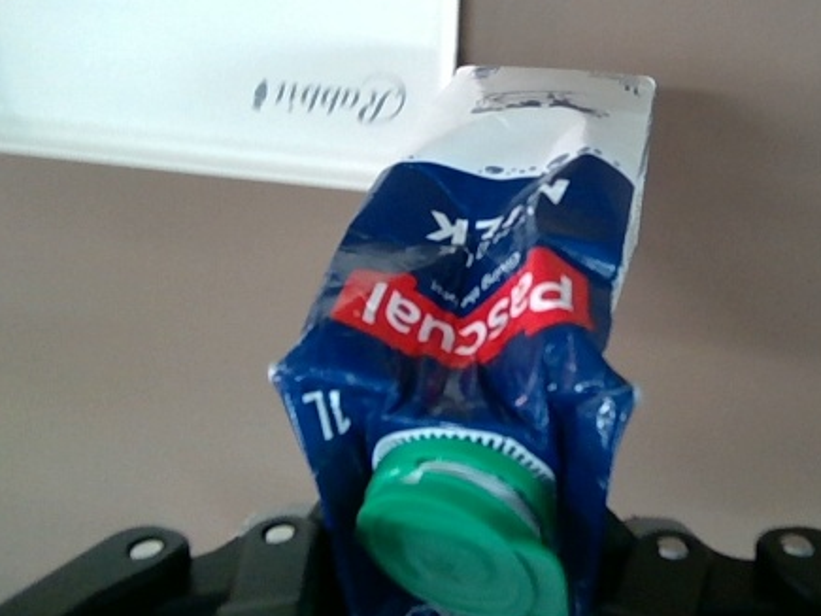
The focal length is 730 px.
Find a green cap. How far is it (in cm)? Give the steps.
Location: (455, 522)
Edge pixels: (367, 490), (559, 564)
Size in pixels = √((559 - 367)² + (564 - 490)²) = 206 px
True size ≈ 3.1 cm
Distance from the camera = focal length × true size / size in pixels = 730 × 3.1 / 206 = 11.0 cm
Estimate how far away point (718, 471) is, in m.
0.477
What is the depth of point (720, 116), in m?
0.383
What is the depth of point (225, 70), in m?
0.404
